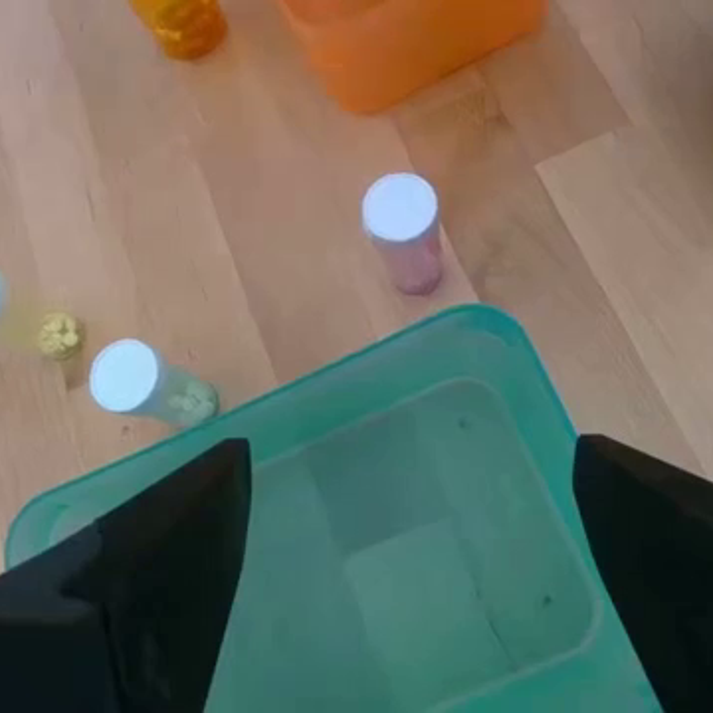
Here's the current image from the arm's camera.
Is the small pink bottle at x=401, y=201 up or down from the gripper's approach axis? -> To aim directly at the small pink bottle at x=401, y=201, the end effector must shift, in its own frame, up.
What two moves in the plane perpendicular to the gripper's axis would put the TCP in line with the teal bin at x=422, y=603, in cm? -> To center the teal bin at x=422, y=603 on the tool axis, the gripper moves 1.5 cm to the right and 12.1 cm down.
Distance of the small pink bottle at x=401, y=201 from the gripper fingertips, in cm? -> The small pink bottle at x=401, y=201 is located 13.6 cm from the end effector's fingertips.
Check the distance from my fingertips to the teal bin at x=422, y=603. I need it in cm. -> Straight-line range from the fingertips to the teal bin: 15.9 cm.
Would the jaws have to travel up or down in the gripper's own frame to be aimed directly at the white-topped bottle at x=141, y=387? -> In the gripper's frame, pointing straight at the white-topped bottle at x=141, y=387 requires the gripper to move down.
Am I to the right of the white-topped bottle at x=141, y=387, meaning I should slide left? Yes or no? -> yes
